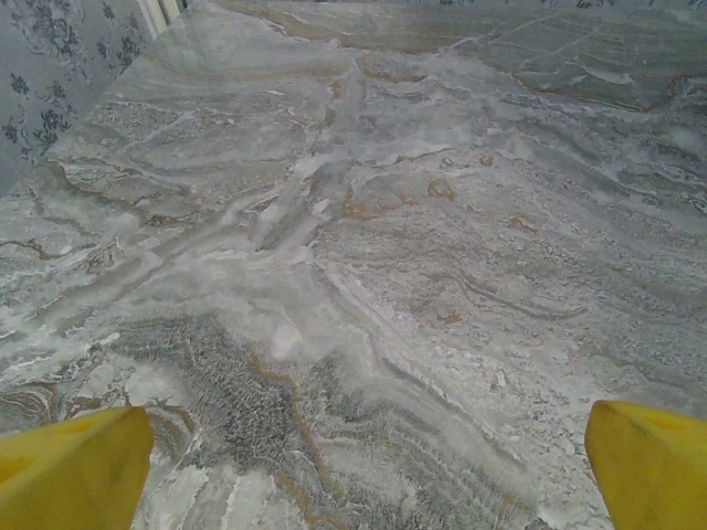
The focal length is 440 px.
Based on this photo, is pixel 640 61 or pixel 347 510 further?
pixel 640 61

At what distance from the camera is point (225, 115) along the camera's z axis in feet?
0.896

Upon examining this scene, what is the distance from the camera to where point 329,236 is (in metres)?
0.205

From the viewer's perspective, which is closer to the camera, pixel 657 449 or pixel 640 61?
pixel 657 449

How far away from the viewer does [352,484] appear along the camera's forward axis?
0.457 ft

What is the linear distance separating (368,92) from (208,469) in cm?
23.3

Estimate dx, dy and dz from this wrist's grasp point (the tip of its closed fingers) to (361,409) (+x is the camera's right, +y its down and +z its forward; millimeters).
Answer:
(0, 16, 61)

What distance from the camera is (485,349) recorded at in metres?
0.166

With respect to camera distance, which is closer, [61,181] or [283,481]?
[283,481]

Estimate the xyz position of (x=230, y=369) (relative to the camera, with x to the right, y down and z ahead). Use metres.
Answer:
(-0.049, 0.040, 0.166)

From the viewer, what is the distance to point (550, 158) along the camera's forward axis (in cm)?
23.1

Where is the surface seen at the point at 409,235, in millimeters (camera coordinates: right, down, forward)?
(24, -14, 203)

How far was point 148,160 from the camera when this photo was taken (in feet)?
0.817

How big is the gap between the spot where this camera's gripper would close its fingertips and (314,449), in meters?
0.063

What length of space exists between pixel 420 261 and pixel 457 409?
67mm

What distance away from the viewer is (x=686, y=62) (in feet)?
0.920

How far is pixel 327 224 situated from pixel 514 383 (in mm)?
109

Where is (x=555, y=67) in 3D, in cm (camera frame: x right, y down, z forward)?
(13.1, -13.2, 28.6)

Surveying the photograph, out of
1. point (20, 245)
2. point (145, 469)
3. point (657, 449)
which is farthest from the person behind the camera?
point (20, 245)

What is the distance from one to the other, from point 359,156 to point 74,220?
0.503 feet

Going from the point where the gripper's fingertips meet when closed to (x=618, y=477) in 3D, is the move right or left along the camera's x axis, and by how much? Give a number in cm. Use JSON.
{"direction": "right", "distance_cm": 4.9}

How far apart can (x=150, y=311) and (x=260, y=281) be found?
0.157 feet

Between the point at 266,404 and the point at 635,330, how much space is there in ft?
0.471

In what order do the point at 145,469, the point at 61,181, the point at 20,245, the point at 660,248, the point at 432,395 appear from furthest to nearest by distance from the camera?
the point at 61,181 > the point at 20,245 > the point at 660,248 > the point at 432,395 > the point at 145,469

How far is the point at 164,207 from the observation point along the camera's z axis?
0.224 m

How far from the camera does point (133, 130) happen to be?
0.269 m

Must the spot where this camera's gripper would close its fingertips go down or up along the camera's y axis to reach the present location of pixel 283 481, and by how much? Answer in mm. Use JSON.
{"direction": "down", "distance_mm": 36}
